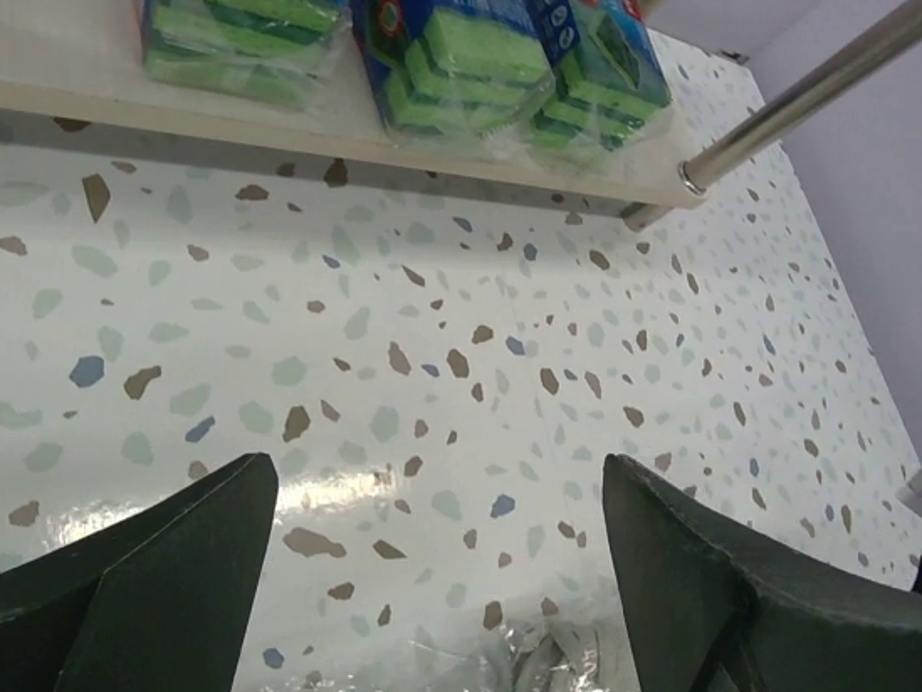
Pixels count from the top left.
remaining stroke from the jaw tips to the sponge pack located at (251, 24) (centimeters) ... 19.9
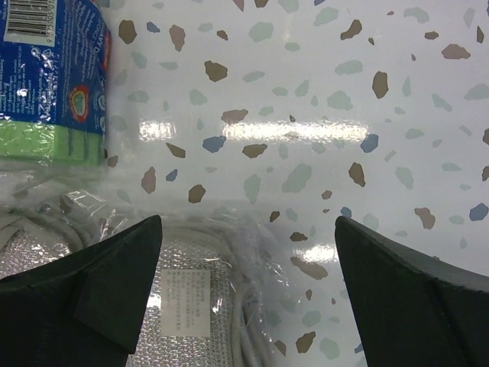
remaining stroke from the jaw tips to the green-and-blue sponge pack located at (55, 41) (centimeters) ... 9.7
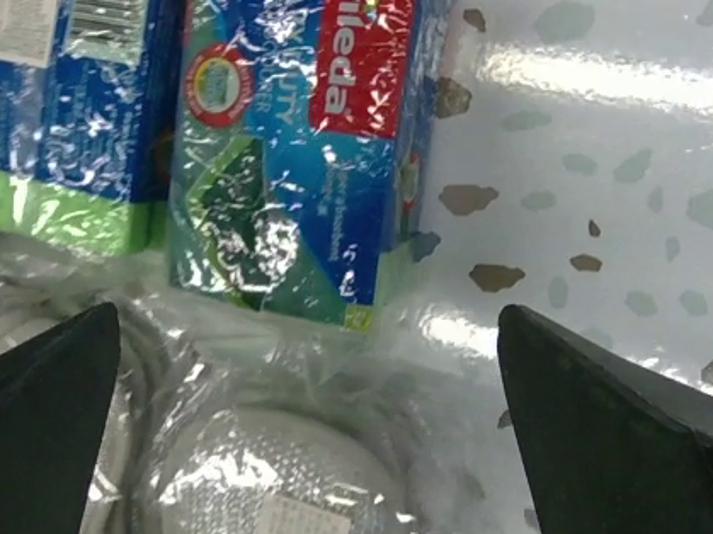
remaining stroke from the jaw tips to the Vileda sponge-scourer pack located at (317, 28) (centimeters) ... 8.9
